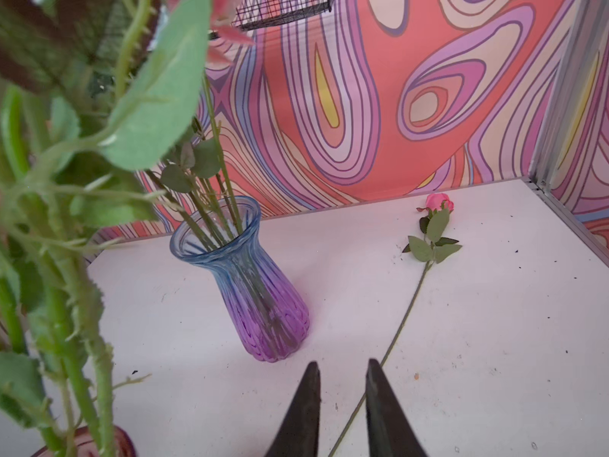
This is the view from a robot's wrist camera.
Q1. A person faces the camera. To push the purple-blue vase at (x=265, y=305) toward the green stem at (x=428, y=265), which way should they slide it, their left or right?
A1. left

Q2. Suppose a robot must pull the green stem at (x=428, y=265), not push it, so it lines up with the image centre. Which side of the green stem at (x=428, y=265) should the gripper hold, left or right?
A2. left

Q3. Scanning the camera image from right to left, does the purple-blue vase at (x=265, y=305) show up earlier than the gripper?
A3. no

